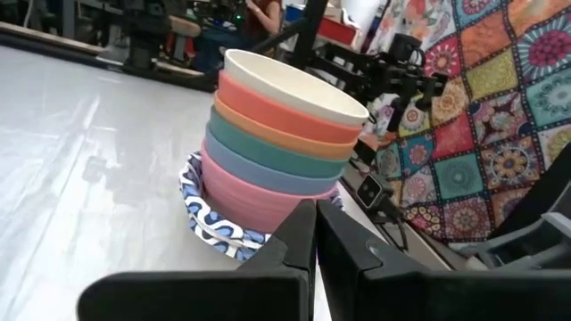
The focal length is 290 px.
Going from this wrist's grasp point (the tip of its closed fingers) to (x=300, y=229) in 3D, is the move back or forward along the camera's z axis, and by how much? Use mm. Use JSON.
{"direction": "back", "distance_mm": 30}

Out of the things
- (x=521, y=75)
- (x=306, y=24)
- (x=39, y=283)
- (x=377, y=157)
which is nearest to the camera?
(x=39, y=283)

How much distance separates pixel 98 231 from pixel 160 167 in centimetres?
13.1

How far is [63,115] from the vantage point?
1.295 feet

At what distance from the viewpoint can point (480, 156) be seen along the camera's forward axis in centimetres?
210.7

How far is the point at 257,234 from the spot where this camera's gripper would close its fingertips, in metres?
0.155

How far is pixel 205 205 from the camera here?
26.0 cm

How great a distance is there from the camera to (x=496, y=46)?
2037 mm

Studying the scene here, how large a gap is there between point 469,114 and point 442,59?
554 mm

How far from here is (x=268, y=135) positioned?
0.776ft

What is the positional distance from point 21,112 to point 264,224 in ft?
1.161

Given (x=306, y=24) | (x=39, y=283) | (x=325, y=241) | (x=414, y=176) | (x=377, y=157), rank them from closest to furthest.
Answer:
(x=325, y=241), (x=39, y=283), (x=306, y=24), (x=414, y=176), (x=377, y=157)

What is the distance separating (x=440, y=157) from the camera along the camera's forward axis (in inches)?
92.11

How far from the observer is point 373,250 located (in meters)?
0.067

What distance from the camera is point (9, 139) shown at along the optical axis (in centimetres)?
31.5

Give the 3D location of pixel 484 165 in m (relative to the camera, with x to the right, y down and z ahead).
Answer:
(1.429, 0.017, 2.082)

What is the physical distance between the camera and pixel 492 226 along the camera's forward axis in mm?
2048

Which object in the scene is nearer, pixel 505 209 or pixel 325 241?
pixel 325 241

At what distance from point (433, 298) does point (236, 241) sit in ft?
0.738

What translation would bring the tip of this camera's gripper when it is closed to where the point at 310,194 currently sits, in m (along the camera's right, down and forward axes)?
(0.010, 0.010, 0.160)

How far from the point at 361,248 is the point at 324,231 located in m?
0.020

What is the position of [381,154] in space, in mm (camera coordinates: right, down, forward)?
(928, -83, 2879)

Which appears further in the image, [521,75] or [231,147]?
[521,75]

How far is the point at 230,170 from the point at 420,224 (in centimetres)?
248.6

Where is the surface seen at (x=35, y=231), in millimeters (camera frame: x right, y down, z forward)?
(-206, 56, 233)

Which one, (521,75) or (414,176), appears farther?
(414,176)

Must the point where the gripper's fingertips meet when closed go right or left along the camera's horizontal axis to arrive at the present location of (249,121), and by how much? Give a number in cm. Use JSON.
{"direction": "left", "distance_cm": 4.2}
